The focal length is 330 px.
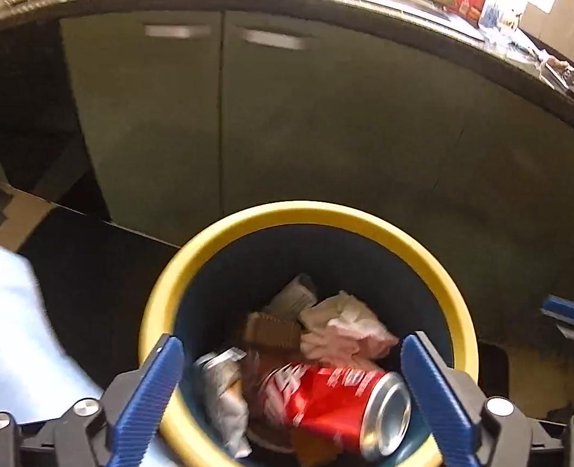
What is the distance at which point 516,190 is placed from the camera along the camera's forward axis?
0.481 meters

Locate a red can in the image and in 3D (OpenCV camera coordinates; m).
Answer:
(335, 407), at (0.032, 0.113, 0.195)

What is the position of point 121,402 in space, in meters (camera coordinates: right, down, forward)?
(-0.044, 0.044, 0.072)

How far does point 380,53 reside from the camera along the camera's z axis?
16.11 inches

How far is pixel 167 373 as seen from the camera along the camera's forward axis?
0.098 meters

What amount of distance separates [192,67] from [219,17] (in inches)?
4.29

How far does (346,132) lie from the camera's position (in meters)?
0.524

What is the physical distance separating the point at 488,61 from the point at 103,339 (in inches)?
40.27

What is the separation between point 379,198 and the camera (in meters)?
0.602

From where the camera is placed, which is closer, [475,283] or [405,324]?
[405,324]

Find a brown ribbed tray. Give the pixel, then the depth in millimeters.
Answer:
[272, 331], 271 millimeters

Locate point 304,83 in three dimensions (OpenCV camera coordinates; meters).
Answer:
(0.027, -0.232, 0.480)

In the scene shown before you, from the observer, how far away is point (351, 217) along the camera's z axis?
275 mm

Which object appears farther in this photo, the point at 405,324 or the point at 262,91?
the point at 262,91

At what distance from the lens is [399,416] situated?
191mm

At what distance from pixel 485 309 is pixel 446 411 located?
82.8 centimetres

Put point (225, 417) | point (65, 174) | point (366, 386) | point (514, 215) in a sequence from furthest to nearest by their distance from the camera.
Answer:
point (65, 174)
point (514, 215)
point (225, 417)
point (366, 386)

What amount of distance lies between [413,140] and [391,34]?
17.6cm

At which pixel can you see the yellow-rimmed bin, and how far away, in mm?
(205, 255), 241 mm

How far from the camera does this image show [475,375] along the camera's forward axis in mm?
188
